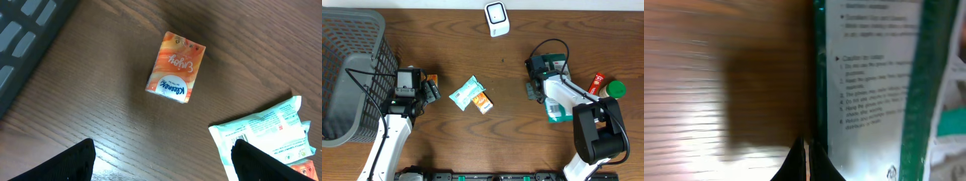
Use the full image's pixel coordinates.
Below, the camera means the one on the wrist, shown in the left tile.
[request] What does the arm have to do, in the gripper's frame, to bring its fingertips to the small orange tissue pack at (175, 67) in mm? Count right and down and forward as positive.
[reply] 17, -12, 114
